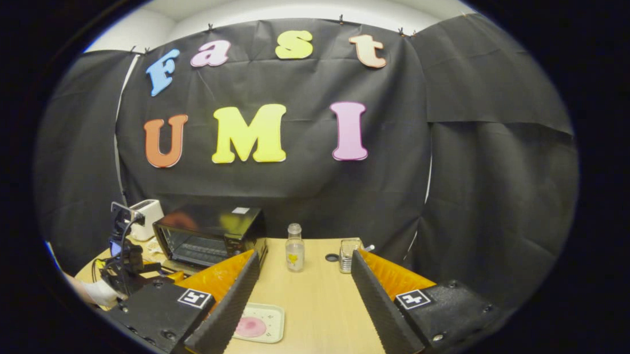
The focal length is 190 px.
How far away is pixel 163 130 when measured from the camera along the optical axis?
64.4 centimetres

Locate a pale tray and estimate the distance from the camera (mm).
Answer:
[274, 315], 314 mm

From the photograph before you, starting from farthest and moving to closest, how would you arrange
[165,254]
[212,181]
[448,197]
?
[212,181]
[448,197]
[165,254]

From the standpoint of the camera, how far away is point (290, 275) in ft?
1.61

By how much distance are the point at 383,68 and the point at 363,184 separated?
0.68 metres

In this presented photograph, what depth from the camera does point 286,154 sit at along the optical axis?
757 millimetres

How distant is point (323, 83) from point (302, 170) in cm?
45.8

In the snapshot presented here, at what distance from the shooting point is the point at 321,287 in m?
0.44

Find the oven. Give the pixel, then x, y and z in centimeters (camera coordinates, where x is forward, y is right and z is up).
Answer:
(212, 233), at (40.2, -26.9, -16.6)

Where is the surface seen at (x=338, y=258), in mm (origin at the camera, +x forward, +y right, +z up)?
(583, 88, -324)

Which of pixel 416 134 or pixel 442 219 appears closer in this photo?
pixel 442 219

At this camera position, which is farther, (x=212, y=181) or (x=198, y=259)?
(x=212, y=181)

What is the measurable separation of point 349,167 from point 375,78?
518 mm

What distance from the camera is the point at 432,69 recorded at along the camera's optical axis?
2.041 feet

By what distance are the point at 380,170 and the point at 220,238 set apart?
689mm

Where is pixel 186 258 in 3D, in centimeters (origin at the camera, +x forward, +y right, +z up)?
(44.1, -43.2, -31.3)

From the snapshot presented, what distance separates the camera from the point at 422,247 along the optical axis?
2.475 ft

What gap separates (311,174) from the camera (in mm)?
768

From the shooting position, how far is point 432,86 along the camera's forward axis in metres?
0.66
